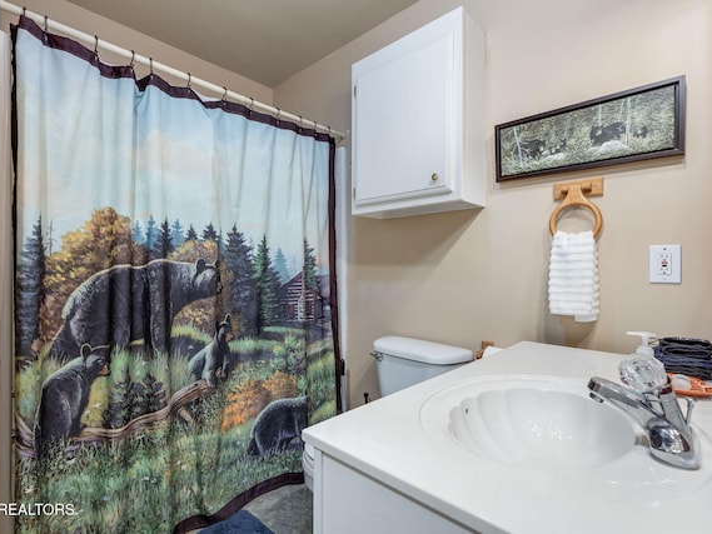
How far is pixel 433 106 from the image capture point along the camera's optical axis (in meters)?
1.37

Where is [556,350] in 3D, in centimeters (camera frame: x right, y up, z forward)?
(67, -28, 118)

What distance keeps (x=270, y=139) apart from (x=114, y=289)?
0.95 meters

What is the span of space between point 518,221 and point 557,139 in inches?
12.7

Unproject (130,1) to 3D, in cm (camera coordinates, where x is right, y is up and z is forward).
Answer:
(-108, 127, 173)

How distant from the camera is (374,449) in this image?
59cm

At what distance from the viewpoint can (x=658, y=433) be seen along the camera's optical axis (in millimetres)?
554

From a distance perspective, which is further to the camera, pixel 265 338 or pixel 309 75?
pixel 309 75

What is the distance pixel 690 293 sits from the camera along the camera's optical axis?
106 centimetres

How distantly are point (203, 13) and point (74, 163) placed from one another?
112 centimetres

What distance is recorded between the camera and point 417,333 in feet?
5.64

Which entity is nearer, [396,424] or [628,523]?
[628,523]

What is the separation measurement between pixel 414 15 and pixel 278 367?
185cm

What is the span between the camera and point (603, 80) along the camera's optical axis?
1207mm

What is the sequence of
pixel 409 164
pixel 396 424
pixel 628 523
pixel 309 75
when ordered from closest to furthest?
pixel 628 523
pixel 396 424
pixel 409 164
pixel 309 75

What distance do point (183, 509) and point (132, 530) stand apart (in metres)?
0.18

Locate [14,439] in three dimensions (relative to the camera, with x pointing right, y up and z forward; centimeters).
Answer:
(-103, -52, 109)

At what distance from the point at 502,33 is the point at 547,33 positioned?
0.18 metres

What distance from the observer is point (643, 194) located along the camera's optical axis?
1.13m

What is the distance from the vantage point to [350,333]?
6.79 feet

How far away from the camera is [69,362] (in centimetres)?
119

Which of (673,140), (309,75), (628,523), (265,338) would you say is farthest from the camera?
(309,75)

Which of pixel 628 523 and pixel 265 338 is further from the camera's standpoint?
pixel 265 338
